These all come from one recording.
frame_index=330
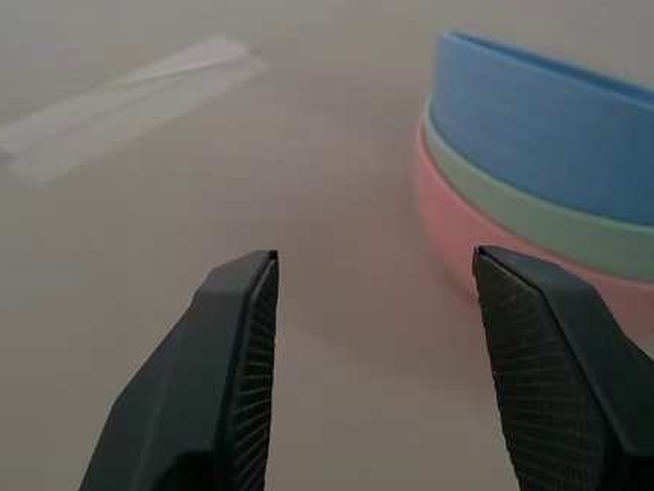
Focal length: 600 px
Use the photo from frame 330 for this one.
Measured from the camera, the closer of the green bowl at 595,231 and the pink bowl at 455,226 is the green bowl.
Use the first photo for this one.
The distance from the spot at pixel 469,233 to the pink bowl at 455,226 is 0.3 inches.
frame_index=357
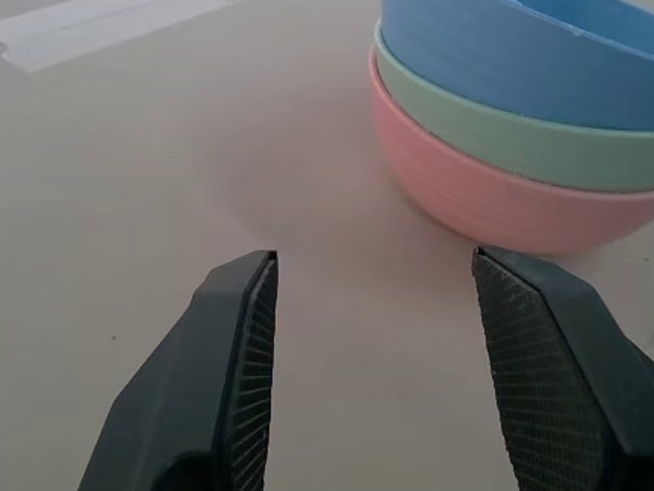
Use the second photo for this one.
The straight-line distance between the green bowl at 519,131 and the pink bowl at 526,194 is 0.9 inches.
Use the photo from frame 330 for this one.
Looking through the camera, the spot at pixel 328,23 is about 17.5 inches away.
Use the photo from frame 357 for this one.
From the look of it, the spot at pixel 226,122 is 11.0 inches from the camera.
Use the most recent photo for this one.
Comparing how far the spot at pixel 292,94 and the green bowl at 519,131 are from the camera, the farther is the spot at pixel 292,94.
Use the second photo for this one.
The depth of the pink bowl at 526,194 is 7.7 inches.
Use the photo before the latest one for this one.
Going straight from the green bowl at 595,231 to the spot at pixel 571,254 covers 0.6 inches.
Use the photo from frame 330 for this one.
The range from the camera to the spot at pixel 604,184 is 7.0 inches.
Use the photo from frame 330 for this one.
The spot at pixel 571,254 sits 7.9 inches from the camera.
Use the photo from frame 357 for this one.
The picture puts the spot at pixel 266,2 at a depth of 14.8 inches.
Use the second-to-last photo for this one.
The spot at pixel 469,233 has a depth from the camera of 8.6 inches.
